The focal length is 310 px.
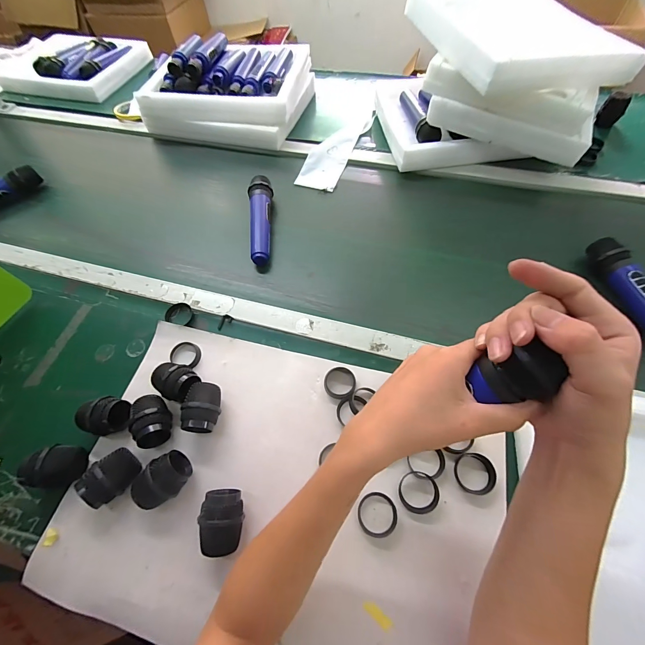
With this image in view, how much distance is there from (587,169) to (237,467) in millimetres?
875

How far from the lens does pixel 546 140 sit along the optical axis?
1.866 feet

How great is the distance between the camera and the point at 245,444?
1.329 feet

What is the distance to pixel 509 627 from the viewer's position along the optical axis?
0.242m

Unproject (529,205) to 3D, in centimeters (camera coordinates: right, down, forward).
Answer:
(39.6, -22.5, 60.6)

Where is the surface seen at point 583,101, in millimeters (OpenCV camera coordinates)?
(440, -374, 534)

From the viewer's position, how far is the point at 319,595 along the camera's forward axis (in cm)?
33.2

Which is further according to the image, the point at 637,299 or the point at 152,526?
the point at 637,299

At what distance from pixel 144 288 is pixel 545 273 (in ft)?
1.839

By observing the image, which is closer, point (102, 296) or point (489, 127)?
point (102, 296)

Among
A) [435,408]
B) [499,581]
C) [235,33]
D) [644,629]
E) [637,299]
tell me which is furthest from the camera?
[235,33]

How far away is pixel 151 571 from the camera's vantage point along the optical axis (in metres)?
0.357

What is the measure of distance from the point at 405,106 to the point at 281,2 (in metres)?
2.034

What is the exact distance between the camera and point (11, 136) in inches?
32.26

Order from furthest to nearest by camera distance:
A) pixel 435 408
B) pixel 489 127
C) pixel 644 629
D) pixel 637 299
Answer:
pixel 489 127 → pixel 637 299 → pixel 644 629 → pixel 435 408

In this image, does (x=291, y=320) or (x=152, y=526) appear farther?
(x=291, y=320)

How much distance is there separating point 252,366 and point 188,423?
11.3 cm

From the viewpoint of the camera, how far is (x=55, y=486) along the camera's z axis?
0.380 m

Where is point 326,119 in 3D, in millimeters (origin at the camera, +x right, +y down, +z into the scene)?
(10, -597, 921)

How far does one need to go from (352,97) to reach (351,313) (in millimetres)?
728

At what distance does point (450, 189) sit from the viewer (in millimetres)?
662

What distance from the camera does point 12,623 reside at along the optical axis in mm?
651

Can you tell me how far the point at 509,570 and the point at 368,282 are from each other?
1.295 ft
